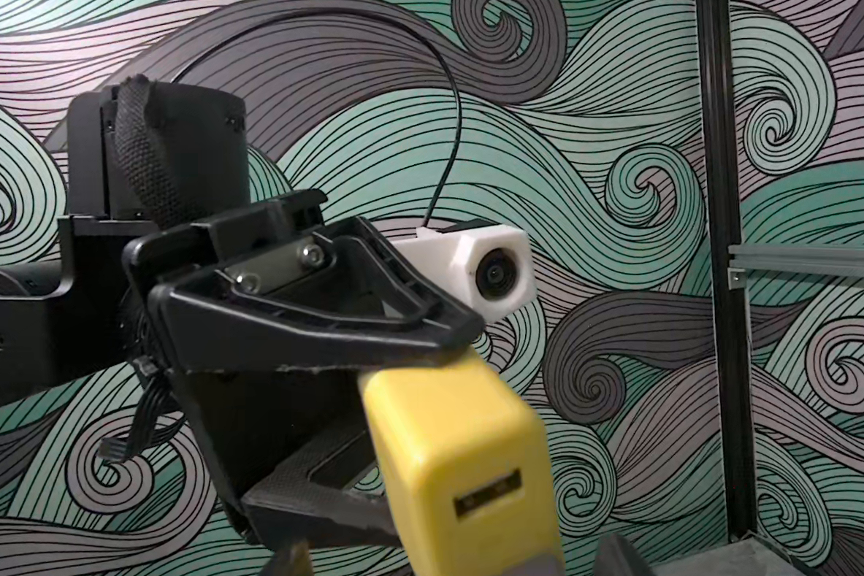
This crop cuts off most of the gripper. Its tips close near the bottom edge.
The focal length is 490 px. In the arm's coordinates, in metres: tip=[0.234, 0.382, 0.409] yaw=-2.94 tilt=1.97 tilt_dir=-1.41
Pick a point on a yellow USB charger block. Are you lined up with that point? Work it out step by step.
Yellow USB charger block: at (458, 435)
Spot straight below the gripper: (447, 563)
Offset right in the image: about 0.004 m
Offset up in the image: about -0.013 m, ignoring height (the point only appears above the landing spot because of the viewpoint)
Image right, in the arm's axes = (cos(yaw), sin(yaw)) = (cos(-2.94), sin(-2.94)) = (-0.980, -0.200)
Image up, in the arm's axes = (-sin(yaw), cos(yaw)) = (0.200, -0.980)
Move = offset right * image right + offset up * image up = 0.004 * (-0.980, -0.200) + (-0.013) * (0.200, -0.980) = (-0.007, 0.012) m
New position = tip + move = (0.234, 0.382) + (-0.007, 0.012) = (0.227, 0.394) m
Distance to move = sqrt((-0.007)^2 + 0.012^2) = 0.014 m
Lined up (within 0.02 m)? 0.014 < 0.02, so yes
